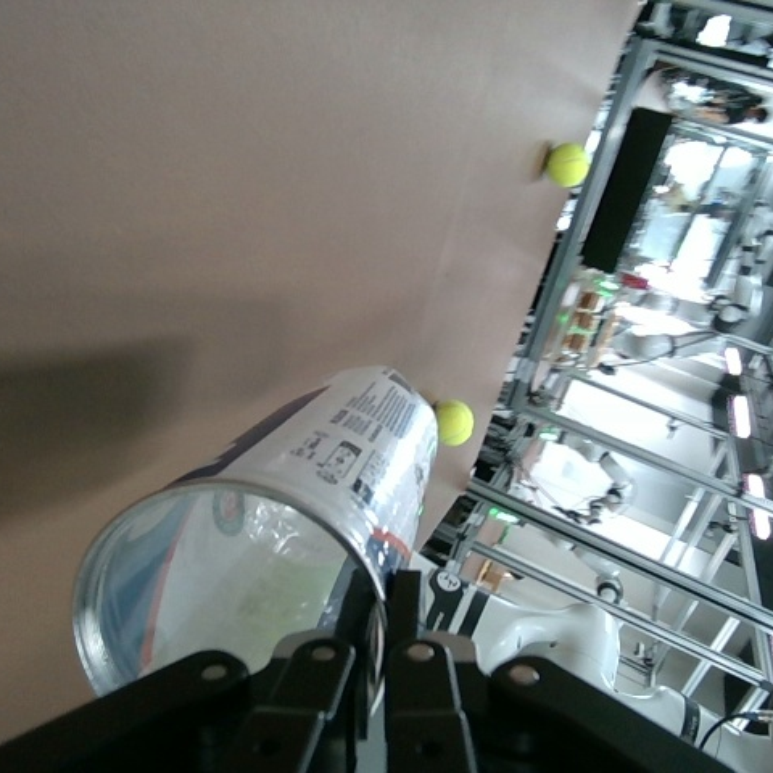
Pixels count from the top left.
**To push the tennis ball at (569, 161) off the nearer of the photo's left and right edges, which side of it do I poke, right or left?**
Left

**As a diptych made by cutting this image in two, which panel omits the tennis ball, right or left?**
Left

